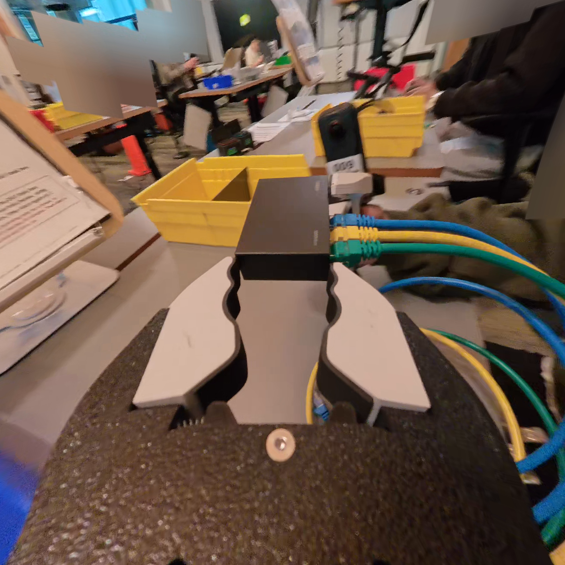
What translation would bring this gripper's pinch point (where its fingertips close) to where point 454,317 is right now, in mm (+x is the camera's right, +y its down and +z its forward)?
(217, 55, 154)

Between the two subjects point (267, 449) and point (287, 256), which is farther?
point (287, 256)

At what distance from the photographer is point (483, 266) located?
0.285 meters

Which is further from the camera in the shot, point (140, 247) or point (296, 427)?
point (140, 247)

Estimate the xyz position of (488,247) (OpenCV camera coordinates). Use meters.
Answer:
(0.119, -0.020, 0.137)

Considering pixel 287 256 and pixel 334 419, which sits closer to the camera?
pixel 334 419

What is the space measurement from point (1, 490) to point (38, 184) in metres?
0.358

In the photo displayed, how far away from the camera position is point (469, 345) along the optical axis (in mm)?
253

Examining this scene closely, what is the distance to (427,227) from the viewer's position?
155 millimetres

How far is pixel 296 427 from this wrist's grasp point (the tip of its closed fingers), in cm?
10.1

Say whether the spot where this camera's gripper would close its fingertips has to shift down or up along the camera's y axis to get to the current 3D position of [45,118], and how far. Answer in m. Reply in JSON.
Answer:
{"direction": "up", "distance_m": 0.914}

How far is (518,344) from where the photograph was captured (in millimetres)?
311

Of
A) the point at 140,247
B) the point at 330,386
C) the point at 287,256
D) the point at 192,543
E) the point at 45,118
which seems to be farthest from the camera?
the point at 45,118

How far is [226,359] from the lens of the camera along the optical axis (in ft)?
0.234

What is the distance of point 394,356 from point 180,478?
0.062 metres

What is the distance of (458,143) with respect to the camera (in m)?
0.939

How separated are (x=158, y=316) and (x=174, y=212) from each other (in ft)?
1.316

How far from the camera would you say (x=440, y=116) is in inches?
37.68

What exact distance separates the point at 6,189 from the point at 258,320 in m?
0.363

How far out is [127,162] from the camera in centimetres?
355.3

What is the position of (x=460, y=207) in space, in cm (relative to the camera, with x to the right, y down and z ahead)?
(23.9, -10.1, 31.9)

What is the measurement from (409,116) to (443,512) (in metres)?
0.744

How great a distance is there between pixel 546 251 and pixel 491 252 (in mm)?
245

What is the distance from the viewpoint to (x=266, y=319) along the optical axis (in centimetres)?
33.4

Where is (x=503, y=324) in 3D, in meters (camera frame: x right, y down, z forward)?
(0.297, 0.056, 0.319)

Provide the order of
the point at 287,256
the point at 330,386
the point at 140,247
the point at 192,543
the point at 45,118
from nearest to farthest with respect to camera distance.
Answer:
1. the point at 192,543
2. the point at 330,386
3. the point at 287,256
4. the point at 140,247
5. the point at 45,118

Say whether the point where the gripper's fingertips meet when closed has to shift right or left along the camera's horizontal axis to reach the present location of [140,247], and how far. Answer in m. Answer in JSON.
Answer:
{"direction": "left", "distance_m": 0.305}
